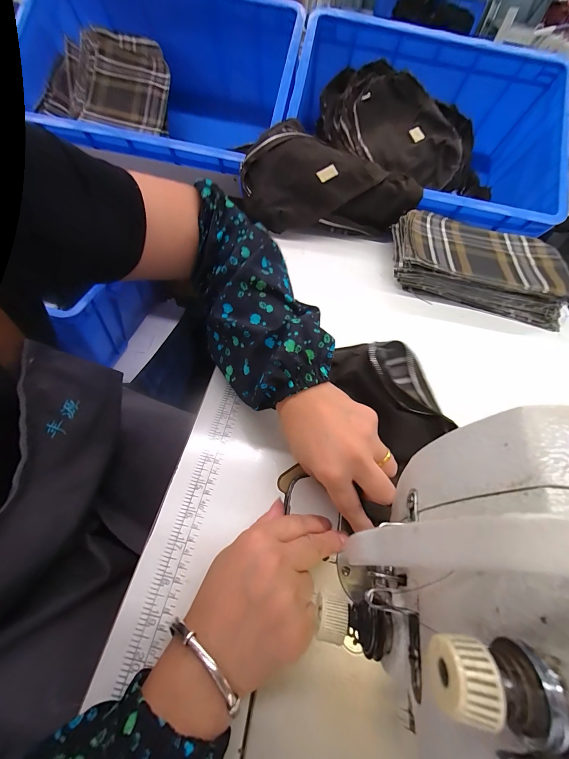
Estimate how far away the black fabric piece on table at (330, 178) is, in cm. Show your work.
Edge pixels: (246, 147), (397, 222)
Actual size ~ 30.3 cm
Size in pixels = sqrt((397 - 246)**2 + (222 - 147)**2) = 169 px
Focal length ~ 290 px
Depth = focal length * actual size / size in pixels = 290 * 30.3 / 169 = 52.0 cm
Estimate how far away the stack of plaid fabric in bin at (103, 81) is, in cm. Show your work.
Edge pixels: (51, 66), (170, 88)
Actual size ~ 25.8 cm
Size in pixels = sqrt((170 - 51)**2 + (88 - 66)**2) = 121 px
Depth = focal length * actual size / size in pixels = 290 * 25.8 / 121 = 61.8 cm
